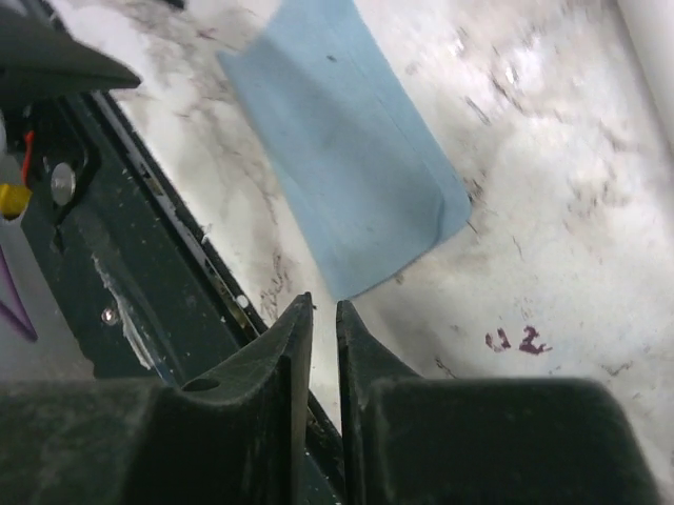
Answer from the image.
closer one (the point at (x=625, y=164), the point at (x=222, y=222))	The point at (x=625, y=164).
the point at (x=462, y=79) or the point at (x=113, y=152) farther away	The point at (x=113, y=152).
straight-line distance the point at (x=540, y=94) to the point at (x=462, y=79)	1.1 in.
depth to the point at (x=37, y=268)	12.7 in.
lens-to-point at (x=155, y=319) distance	9.9 in.
depth to the point at (x=540, y=94)	5.5 in.
